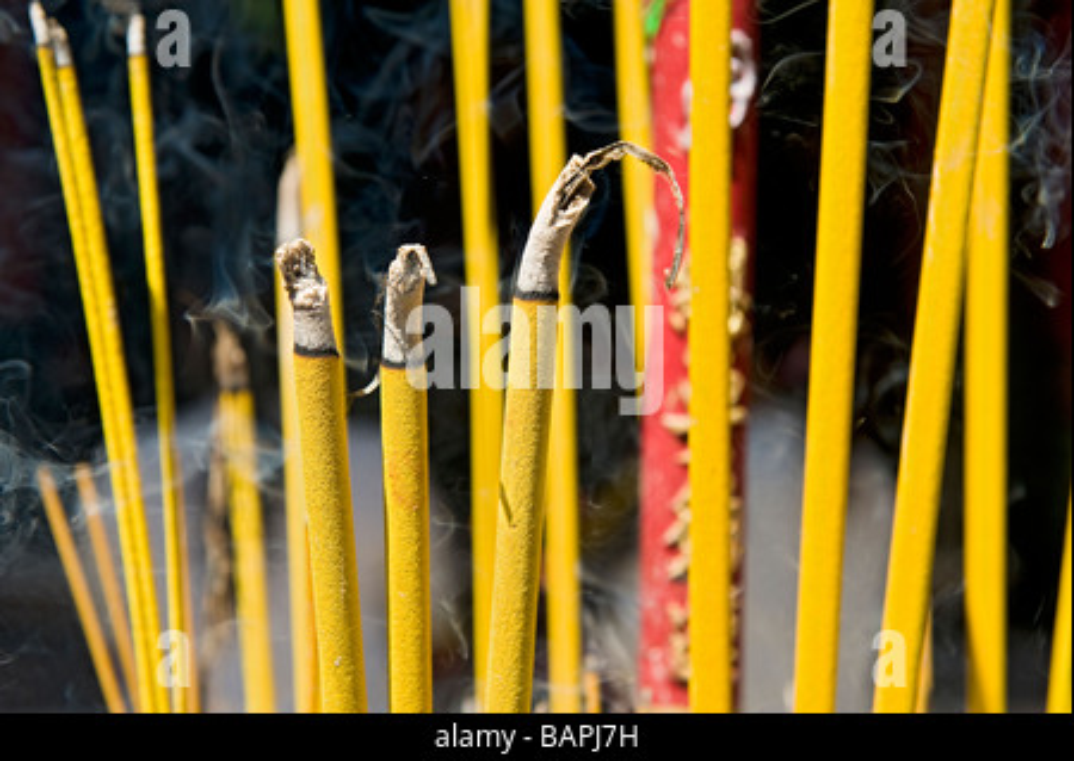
**Is the burning incense tip at pixel 573,208 nearer the camera than the thin incense stick at pixel 103,342, or is it the reverse? Answer in a sentence.**
Of the thin incense stick at pixel 103,342 and the burning incense tip at pixel 573,208, the one nearer the lens is the burning incense tip.

